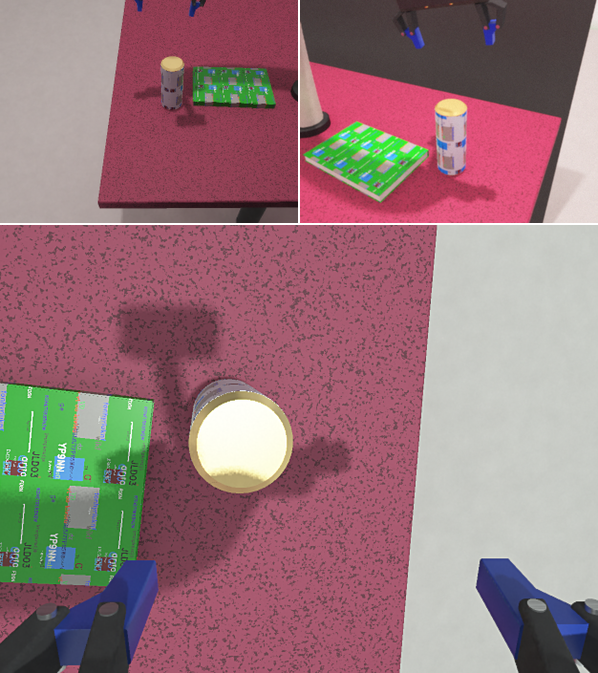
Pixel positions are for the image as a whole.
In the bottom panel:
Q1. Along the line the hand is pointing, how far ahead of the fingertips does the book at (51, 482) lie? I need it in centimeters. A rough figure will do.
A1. 19

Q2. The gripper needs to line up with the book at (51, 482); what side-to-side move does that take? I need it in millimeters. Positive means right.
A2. -174

